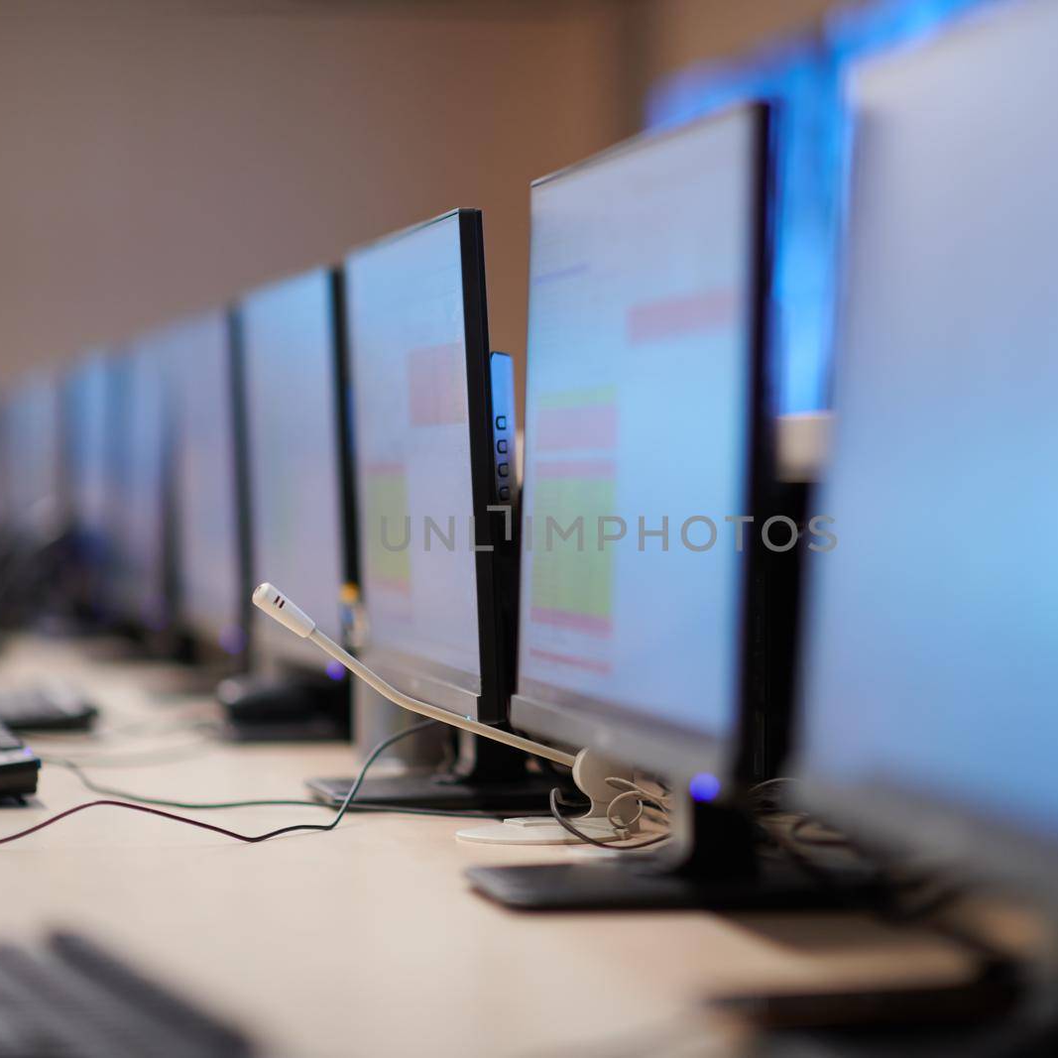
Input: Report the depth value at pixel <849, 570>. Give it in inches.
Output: Its depth is about 43.7 inches.
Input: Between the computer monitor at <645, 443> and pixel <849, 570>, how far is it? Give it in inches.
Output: The distance is about 7.0 inches.
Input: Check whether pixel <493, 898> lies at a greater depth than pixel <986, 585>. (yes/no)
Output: Yes
